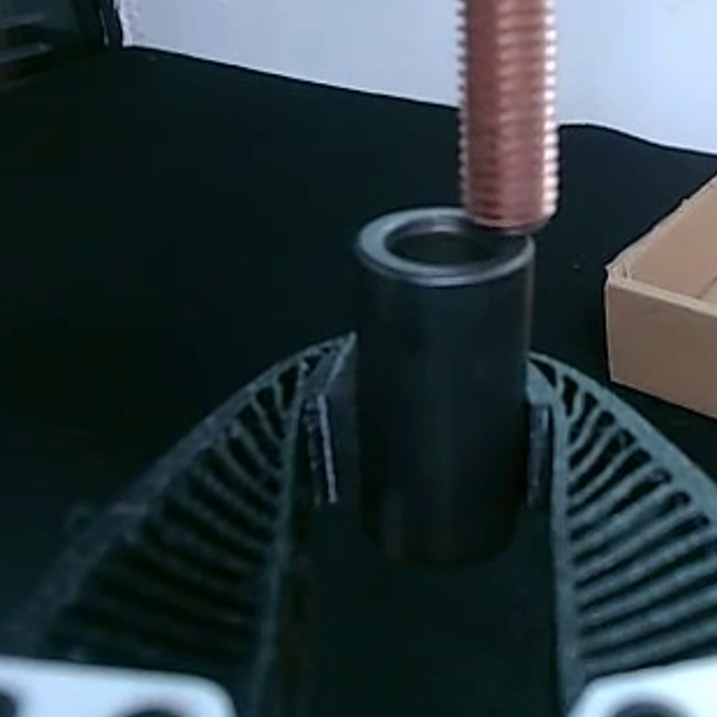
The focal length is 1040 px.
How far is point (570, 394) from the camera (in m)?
0.118
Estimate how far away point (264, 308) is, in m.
0.405
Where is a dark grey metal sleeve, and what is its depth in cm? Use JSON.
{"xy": [440, 283], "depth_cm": 10.1}
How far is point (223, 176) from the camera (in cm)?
52.4
